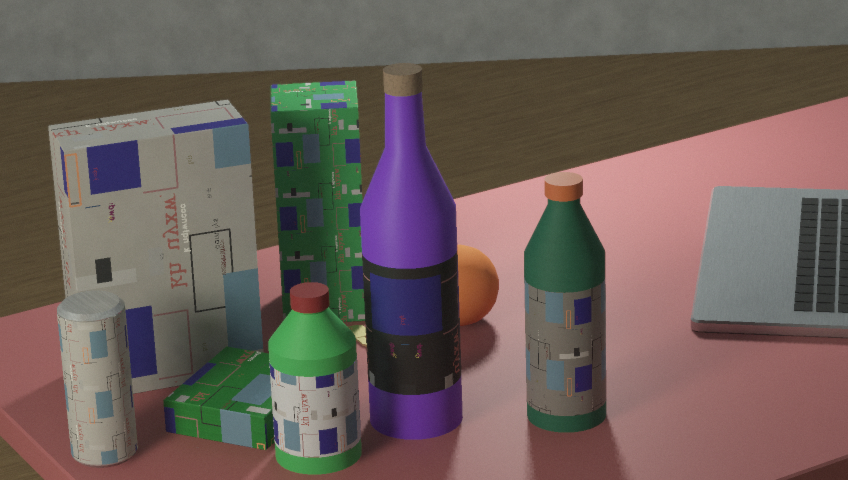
What is the real-world size of the bottle @ [565, 313] at its longest (m)?

0.21 m.

With the gripper opened to 0.04 m, will the bottle @ [565, 313] fit between the fingers? Return a boolean.

False

Any idea how far the bottle @ [565, 313] is from the box @ [225, 401] (m)?

0.28 m.

What depth does the camera see the box @ [225, 401] at (m)?

1.96 m.

